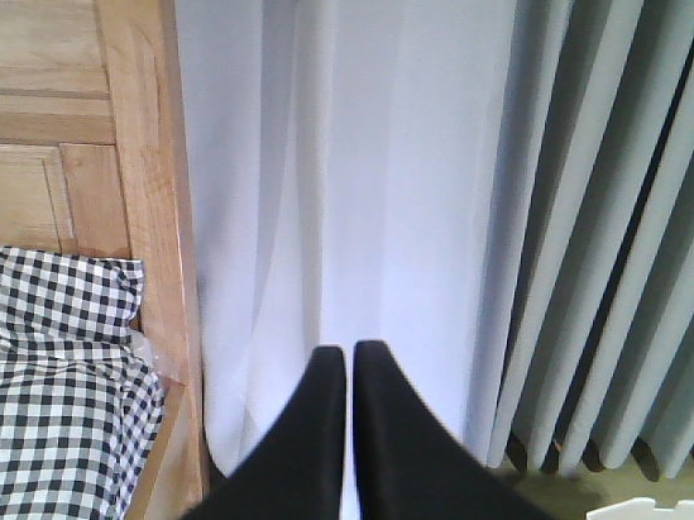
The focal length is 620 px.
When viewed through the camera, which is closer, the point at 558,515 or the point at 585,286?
the point at 585,286

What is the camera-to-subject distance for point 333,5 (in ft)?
2.24

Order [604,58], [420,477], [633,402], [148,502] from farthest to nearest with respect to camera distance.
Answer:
1. [633,402]
2. [604,58]
3. [148,502]
4. [420,477]

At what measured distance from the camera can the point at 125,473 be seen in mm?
672

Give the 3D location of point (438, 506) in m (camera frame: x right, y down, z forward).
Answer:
(0.010, 0.027, 0.070)

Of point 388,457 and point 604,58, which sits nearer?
point 388,457

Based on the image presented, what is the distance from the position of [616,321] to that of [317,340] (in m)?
0.51

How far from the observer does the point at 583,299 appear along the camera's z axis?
41.18 inches

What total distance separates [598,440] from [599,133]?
669 mm

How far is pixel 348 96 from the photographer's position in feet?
2.45

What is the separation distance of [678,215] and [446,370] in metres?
0.45

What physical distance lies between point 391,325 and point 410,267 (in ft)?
0.31

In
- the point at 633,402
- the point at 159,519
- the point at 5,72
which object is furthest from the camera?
the point at 633,402

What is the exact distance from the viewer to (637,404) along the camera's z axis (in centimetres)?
117.5

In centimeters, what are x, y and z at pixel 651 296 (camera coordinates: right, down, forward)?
(51.6, 6.2, 108.8)

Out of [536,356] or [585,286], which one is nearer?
[585,286]

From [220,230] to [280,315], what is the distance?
0.15 metres

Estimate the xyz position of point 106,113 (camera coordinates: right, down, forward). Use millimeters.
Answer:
(-257, -157, 678)

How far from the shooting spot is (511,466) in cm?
130.0

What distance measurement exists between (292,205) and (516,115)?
13.24 inches

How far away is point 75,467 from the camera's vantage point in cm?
59.0

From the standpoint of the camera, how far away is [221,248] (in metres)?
0.87

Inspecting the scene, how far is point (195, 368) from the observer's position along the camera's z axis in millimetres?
887
